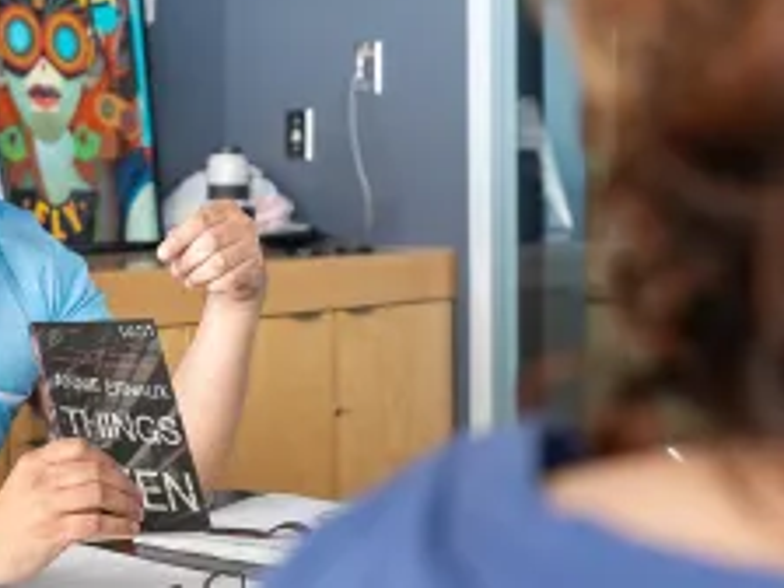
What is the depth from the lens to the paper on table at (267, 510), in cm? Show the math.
Opposite edges: (212, 510), (335, 510)
Actual size across the line of sight ≈ 12.7 cm
Apparent size = 335 - 212 = 123 px
Focal length ≈ 2060 px
Distance = focal length * actual size / apparent size = 2060 * 12.7 / 123 = 212.7 cm
